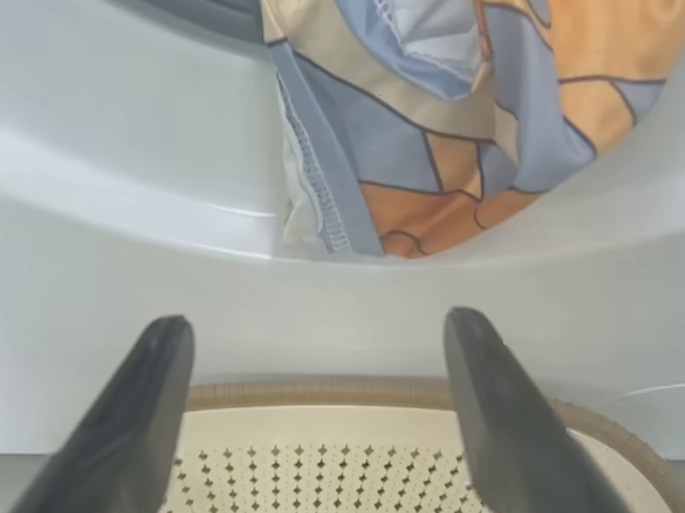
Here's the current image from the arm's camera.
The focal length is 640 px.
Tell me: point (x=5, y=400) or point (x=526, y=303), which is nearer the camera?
point (x=526, y=303)
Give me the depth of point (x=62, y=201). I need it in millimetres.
215 millimeters
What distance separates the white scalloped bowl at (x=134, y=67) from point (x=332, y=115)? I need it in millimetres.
I can't answer that: there isn't a white scalloped bowl in the photo.
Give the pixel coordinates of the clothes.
(x=493, y=9)
